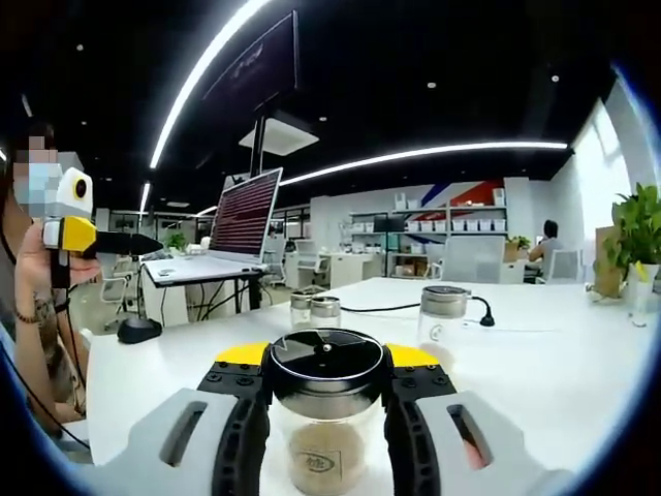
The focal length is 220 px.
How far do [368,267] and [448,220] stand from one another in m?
2.268

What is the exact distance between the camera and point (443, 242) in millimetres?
4533

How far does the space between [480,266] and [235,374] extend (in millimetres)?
1542

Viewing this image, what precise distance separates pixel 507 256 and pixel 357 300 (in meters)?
2.487

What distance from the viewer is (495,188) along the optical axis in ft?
12.141

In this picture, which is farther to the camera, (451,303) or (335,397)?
(451,303)

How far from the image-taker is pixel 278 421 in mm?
160

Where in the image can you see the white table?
(559, 362)

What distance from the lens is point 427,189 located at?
4.944 meters

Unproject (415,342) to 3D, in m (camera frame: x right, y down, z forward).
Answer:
(0.155, 0.169, 0.339)

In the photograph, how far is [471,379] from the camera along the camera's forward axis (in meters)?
0.196

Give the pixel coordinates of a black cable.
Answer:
[392,306]

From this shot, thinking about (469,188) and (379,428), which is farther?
(469,188)

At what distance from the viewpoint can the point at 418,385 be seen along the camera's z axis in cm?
6.3

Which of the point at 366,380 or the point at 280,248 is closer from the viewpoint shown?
the point at 366,380

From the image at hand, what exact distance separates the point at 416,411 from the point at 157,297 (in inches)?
76.94

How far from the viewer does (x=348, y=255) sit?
357.0 centimetres

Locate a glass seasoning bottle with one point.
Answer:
[324, 413]

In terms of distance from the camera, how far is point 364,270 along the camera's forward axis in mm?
3745

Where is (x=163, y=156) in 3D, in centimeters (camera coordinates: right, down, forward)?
(-311.7, -172.7, 298.9)
